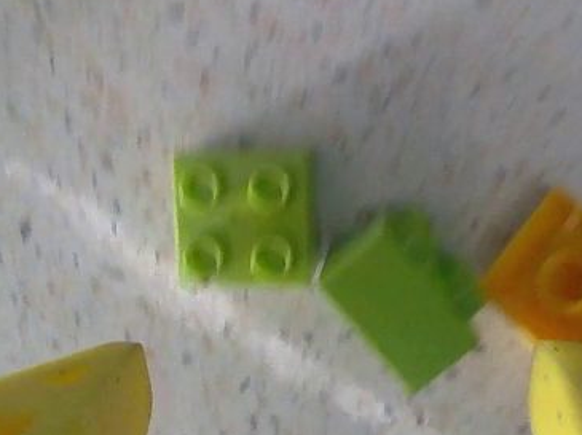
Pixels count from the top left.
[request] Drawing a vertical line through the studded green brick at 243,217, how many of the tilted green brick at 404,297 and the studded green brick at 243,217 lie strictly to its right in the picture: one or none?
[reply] One.
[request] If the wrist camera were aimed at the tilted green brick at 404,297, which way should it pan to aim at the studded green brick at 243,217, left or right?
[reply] Left.
